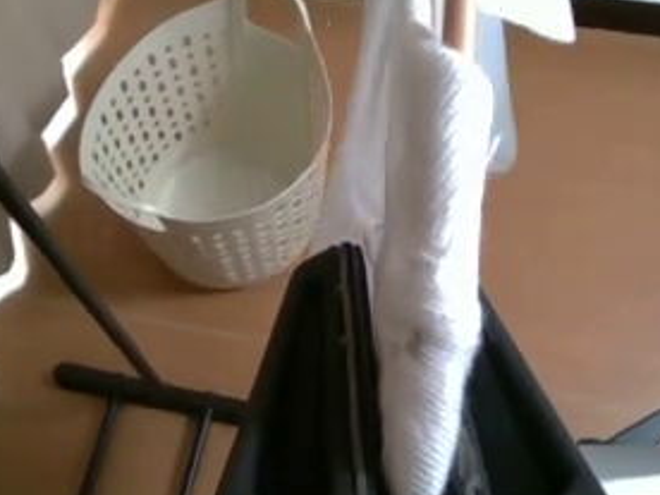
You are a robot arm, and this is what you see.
(1) Is the point at (x=202, y=247) further away from the camera than the point at (x=137, y=182)? Answer yes or no.
Solution: No.
(2) Please give distance of the point at (x=570, y=304) from the point at (x=41, y=462). Round it.
Solution: 0.9 m.
(3) Q: distance between the point at (x=211, y=168) and the point at (x=615, y=225)? Round it.
Solution: 0.7 m.
(4) How far is the point at (x=615, y=225) from me, looking through this camera? Round it.
Solution: 1.4 m.
(5) Looking at this photo, would you say the point at (x=41, y=462) is nearer to the camera than the point at (x=211, y=168)? Answer yes or no.
Solution: Yes.
